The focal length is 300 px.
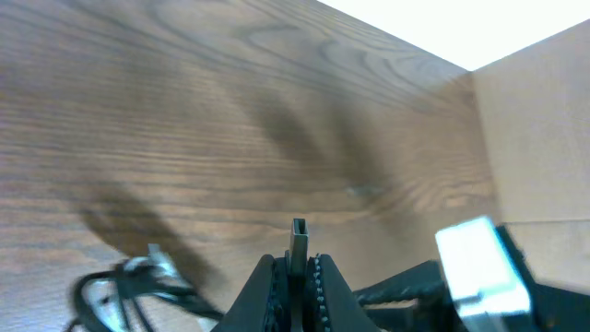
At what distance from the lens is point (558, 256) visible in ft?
2.18

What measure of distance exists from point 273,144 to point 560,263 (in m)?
0.72

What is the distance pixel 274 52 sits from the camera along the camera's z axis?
399 millimetres

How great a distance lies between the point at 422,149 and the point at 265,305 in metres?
0.58

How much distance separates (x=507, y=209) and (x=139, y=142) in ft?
2.72

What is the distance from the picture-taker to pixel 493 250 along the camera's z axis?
11.9cm

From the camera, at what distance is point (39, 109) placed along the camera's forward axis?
236 mm

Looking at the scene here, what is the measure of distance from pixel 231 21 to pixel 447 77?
0.57 metres

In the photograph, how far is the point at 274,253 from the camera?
0.34m

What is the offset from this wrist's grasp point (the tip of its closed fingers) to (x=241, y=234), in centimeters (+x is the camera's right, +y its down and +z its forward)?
(-5.9, 3.9, 22.4)

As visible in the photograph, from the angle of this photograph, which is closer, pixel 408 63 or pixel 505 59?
pixel 408 63

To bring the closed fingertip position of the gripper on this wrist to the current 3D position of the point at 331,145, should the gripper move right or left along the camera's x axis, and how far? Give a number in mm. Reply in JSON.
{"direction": "right", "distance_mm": 50}

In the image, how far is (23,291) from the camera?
211mm

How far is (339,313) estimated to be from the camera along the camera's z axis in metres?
0.06

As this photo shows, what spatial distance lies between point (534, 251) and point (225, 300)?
29.54 inches

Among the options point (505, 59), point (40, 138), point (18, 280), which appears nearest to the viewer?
point (18, 280)

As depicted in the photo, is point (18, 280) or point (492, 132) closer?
point (18, 280)

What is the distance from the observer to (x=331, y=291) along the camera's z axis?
0.226 ft

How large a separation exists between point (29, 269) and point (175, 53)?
0.23m

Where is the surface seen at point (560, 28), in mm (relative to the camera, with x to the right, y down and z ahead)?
(575, -303, 649)

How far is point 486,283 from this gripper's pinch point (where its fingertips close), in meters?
0.08

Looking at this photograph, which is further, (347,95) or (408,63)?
(408,63)

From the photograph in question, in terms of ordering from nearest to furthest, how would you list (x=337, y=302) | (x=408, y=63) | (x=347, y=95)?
1. (x=337, y=302)
2. (x=347, y=95)
3. (x=408, y=63)

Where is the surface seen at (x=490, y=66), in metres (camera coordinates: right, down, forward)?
(0.503, -0.259, 0.770)

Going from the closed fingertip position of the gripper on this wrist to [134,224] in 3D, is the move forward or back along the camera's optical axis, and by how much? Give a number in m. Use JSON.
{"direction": "forward", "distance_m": 0.165}

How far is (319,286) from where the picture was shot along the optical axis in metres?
0.07

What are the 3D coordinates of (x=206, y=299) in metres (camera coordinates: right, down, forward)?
(-0.087, 0.127, 0.285)
